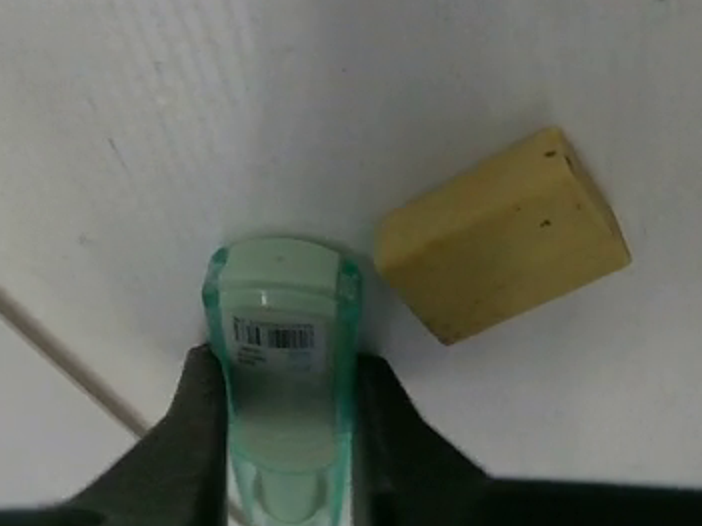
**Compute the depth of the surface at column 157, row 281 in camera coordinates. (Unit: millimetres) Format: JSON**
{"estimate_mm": 137}

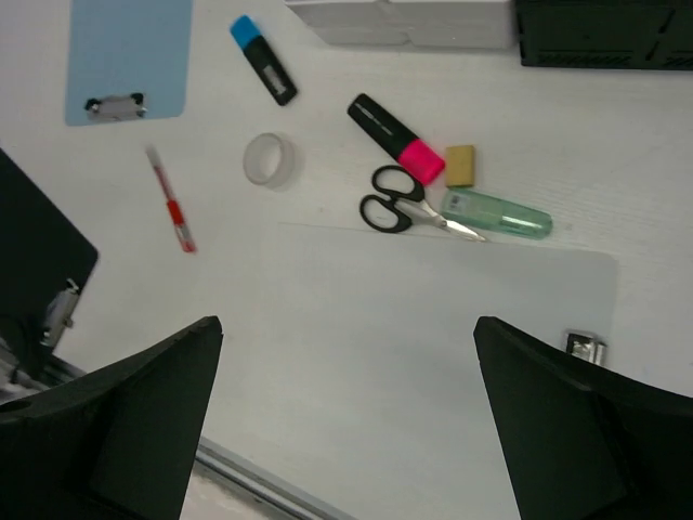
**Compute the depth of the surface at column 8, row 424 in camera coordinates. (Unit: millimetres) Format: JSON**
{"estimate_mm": 61}

